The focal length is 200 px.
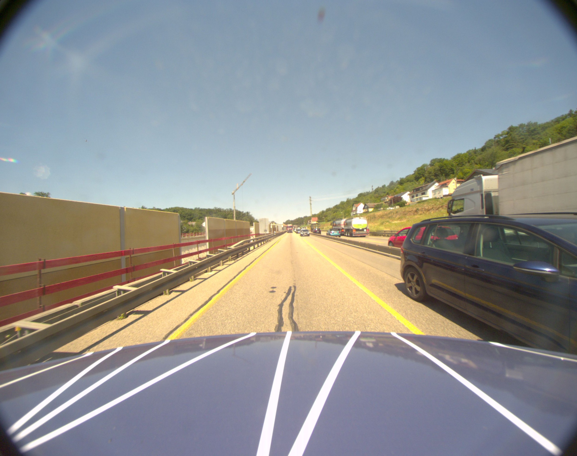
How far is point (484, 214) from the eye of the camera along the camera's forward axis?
9.23 m

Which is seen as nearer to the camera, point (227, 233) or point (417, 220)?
point (227, 233)

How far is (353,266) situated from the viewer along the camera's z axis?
8.33m

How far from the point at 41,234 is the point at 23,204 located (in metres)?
1.00

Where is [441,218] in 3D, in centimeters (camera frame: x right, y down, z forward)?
(3200, -254, 4271)

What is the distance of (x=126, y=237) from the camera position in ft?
32.6

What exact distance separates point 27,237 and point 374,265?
38.9 ft

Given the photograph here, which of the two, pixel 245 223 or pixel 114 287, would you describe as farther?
pixel 245 223

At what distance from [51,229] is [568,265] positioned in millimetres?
12397

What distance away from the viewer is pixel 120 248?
9563mm

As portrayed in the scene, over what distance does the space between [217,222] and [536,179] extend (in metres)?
22.3

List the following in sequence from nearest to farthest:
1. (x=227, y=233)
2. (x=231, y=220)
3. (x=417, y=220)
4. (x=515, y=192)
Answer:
(x=515, y=192)
(x=227, y=233)
(x=231, y=220)
(x=417, y=220)

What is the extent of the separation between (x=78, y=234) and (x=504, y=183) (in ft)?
56.8

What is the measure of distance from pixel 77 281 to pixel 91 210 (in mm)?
2845

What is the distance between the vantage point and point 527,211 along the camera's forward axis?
7517mm

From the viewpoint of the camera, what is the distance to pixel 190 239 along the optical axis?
5893 centimetres

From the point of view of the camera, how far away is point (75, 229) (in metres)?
7.61

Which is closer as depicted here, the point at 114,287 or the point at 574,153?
the point at 574,153

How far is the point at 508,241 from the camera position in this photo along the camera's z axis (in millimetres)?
2999

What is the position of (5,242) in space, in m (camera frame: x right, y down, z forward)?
(-8.07, 0.35, 5.76)

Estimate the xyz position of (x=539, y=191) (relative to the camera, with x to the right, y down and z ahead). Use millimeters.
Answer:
(8807, -1365, 7127)

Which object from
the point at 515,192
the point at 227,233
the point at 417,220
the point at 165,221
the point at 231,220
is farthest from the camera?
the point at 417,220

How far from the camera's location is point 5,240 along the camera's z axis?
18.9 feet
